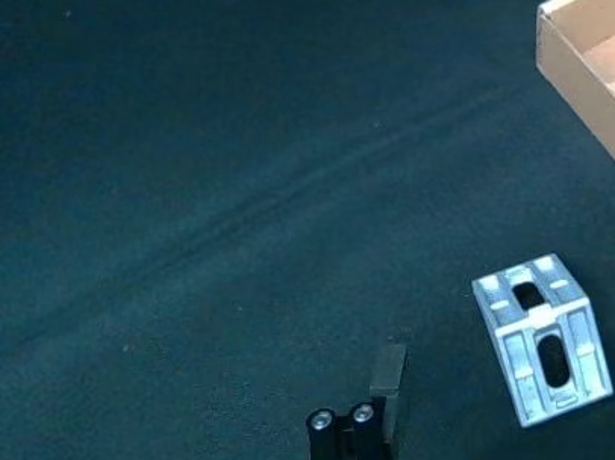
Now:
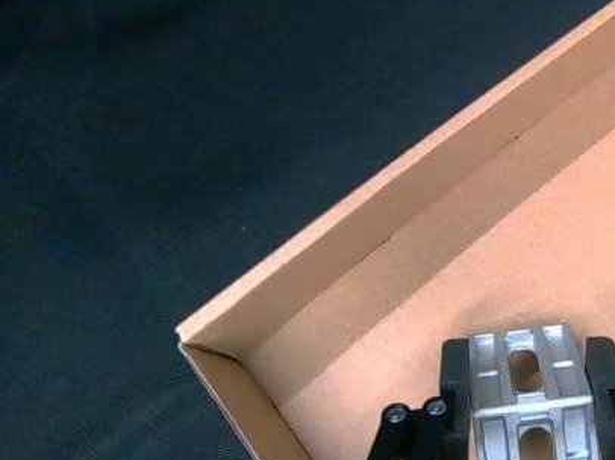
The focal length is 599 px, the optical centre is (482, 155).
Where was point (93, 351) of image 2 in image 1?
[443, 58]
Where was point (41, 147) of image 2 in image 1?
out of view
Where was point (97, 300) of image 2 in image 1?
[444, 30]
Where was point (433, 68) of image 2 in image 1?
out of view
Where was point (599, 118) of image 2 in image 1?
out of view
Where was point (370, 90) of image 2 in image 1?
out of view
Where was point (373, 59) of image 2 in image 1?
out of view
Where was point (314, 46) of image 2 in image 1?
out of view
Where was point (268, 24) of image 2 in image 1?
out of view
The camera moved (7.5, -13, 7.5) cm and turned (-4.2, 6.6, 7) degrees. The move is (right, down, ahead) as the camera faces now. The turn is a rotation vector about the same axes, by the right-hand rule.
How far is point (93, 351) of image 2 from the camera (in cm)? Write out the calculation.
Match in image 1: (443, 58)
Lens distortion: small
Corrected for the turn = (443, 58) rotated by (4.2, -6.6, -7) degrees = (357, 20)
Parallax in y = 20 - 351 = -331 px
Pixels from centre = 20 - 155 = -135 px
Depth = (focal length · move down - pixels from centre · move ahead) / parallax = (599 · (-13) - (-135) · 7.5) / (-331) = (-7787 - (-1012.5)) / (-331) = -6774.5 / (-331) = 20.5 cm
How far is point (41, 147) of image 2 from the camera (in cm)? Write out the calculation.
Match in image 1: out of view, so can't triangulate
Estimated depth ≈ 23.2 cm
